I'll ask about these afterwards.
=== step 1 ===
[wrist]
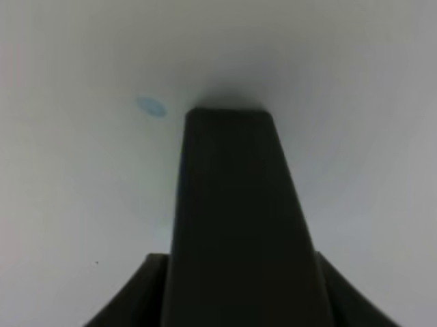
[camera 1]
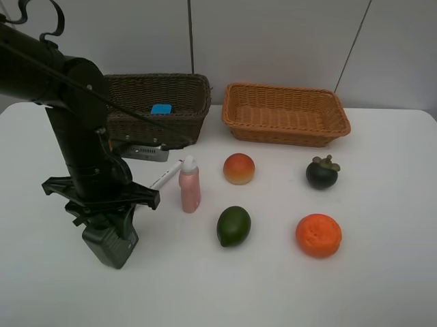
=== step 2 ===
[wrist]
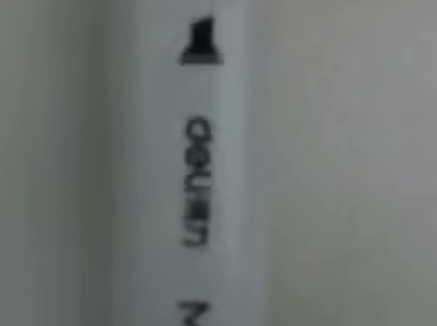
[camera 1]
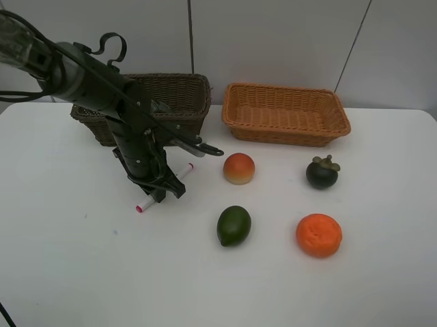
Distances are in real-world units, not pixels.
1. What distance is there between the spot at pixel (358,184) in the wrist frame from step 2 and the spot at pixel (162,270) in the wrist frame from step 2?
1.1 in
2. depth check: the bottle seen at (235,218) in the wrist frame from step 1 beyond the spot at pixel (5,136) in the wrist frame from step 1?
no
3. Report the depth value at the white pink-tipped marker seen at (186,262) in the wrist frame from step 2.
3.9 in
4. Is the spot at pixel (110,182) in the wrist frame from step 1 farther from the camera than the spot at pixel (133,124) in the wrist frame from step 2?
yes
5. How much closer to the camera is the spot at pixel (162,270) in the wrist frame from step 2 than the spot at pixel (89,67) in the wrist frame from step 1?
1.7 in
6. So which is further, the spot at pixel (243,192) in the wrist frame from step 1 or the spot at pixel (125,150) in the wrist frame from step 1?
the spot at pixel (125,150) in the wrist frame from step 1
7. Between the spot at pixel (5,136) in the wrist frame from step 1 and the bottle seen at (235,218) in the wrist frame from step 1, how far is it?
4.2 in
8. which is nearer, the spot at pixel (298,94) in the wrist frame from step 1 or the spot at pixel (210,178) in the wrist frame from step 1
the spot at pixel (210,178) in the wrist frame from step 1
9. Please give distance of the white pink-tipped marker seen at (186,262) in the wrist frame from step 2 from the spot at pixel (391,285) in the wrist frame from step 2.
1.2 in
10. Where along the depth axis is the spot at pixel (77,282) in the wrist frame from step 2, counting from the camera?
4.5 in
